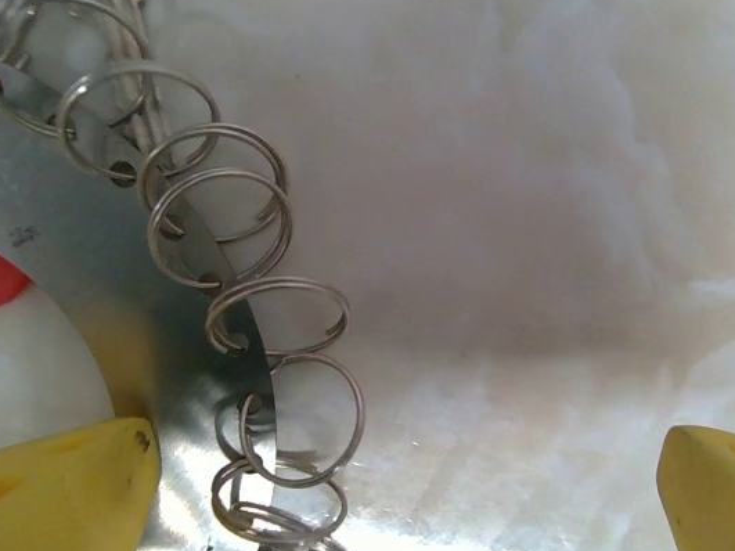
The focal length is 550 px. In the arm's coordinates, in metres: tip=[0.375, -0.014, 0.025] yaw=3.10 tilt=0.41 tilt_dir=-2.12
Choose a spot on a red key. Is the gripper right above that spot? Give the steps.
Red key: at (6, 281)
Where the gripper would land: (394, 419)
Offset right in the image ≈ -0.067 m
Offset up in the image ≈ 0.029 m
Image right, in the arm's axes = (cos(yaw), sin(yaw)) = (cos(3.10), sin(3.10)) = (-0.999, 0.042)
Image up, in the arm's axes = (-sin(yaw), cos(yaw)) = (-0.042, -0.999)
Move = offset right × image right + offset up × image up = -0.067 × (-0.999, 0.042) + 0.029 × (-0.042, -0.999) = (0.066, -0.032) m
Target = tip + move = (0.375, -0.014) + (0.066, -0.032) = (0.441, -0.046) m
Distance to move = √(0.066² + (-0.032)²) = 0.073 m
Lined up (within 0.02 m)? 0.073 ≥ 0.02, so no
